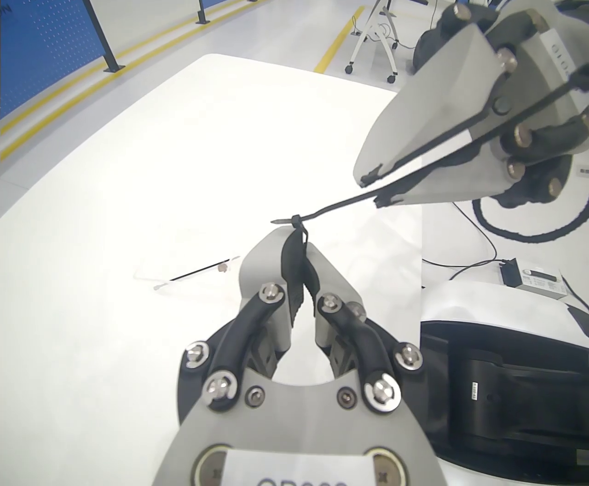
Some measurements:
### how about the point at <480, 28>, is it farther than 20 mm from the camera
yes

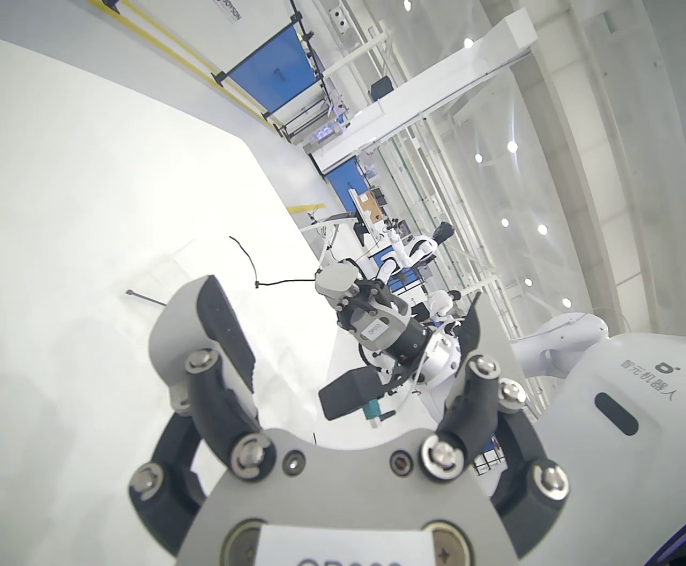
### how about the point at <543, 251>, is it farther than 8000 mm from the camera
no

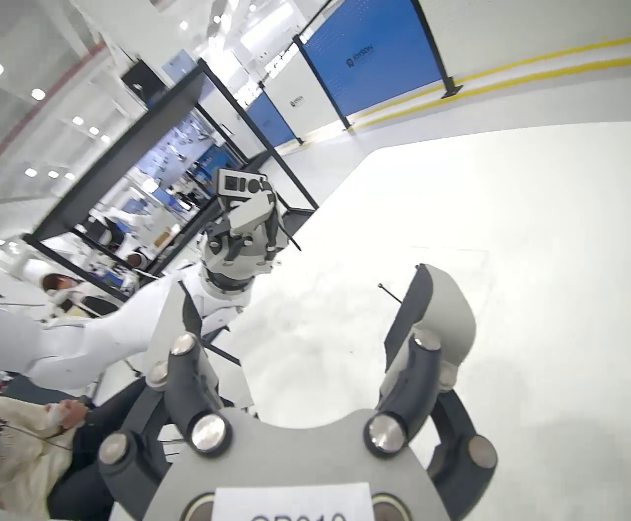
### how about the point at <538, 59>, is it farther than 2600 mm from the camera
no

